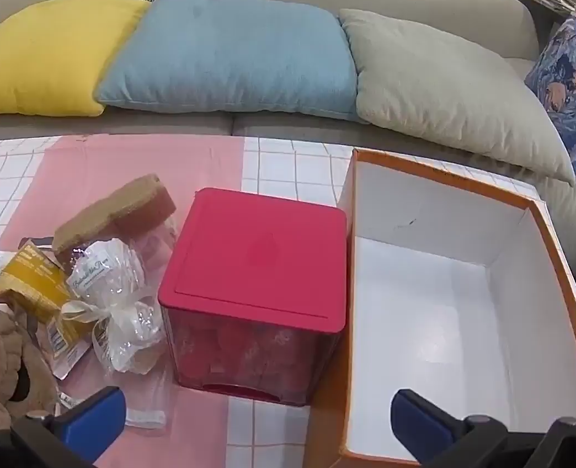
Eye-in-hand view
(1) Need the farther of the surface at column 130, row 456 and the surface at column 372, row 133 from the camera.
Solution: the surface at column 372, row 133
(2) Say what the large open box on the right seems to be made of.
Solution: It seems to be made of cardboard with a white inner surface.
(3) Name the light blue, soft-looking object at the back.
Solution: A cushion
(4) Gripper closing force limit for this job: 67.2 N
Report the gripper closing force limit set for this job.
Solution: The gripper closing force limit is 67.2 N.
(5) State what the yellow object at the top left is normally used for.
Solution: Resting or leaning on
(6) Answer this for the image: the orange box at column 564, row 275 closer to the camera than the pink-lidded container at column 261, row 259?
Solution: no
